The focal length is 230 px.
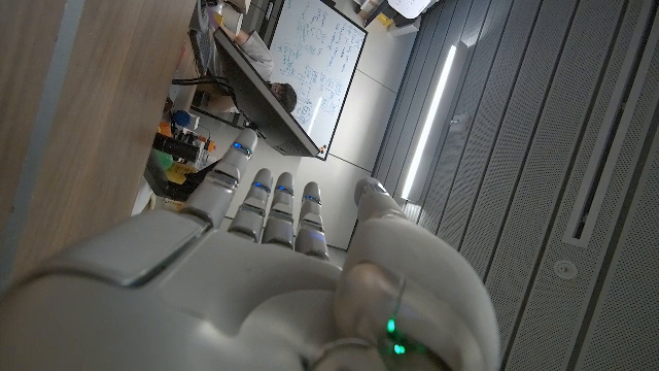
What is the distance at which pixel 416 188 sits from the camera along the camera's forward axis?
1830 mm

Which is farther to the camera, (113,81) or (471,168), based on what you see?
(471,168)

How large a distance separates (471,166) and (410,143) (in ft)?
2.23

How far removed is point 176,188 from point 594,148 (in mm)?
1670

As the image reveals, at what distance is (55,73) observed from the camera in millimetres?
195

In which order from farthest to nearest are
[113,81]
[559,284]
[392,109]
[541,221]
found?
[392,109] → [541,221] → [559,284] → [113,81]

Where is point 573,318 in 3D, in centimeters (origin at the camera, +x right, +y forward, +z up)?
(101.2, 93.3, -48.2)

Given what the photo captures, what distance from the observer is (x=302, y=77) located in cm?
198.3

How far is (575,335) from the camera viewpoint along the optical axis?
0.92 metres

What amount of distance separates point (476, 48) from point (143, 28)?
2.13 m

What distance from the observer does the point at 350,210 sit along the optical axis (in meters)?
2.52

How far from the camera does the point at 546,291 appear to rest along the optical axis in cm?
102.9

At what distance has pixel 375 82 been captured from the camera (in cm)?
238.0

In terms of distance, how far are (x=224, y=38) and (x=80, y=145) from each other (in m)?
0.41

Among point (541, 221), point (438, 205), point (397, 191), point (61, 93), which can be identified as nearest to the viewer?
point (61, 93)

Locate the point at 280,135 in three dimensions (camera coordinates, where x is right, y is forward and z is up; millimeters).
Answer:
(-145, 740, 167)

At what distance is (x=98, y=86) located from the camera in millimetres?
249

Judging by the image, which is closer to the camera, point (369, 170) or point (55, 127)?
point (55, 127)

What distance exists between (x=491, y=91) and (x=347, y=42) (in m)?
1.22

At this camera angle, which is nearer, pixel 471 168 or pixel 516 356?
pixel 516 356

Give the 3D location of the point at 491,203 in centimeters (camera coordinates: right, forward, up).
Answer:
(98.1, 134.5, -6.8)

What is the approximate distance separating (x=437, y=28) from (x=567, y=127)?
5.197 feet

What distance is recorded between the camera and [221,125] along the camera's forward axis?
1933 millimetres
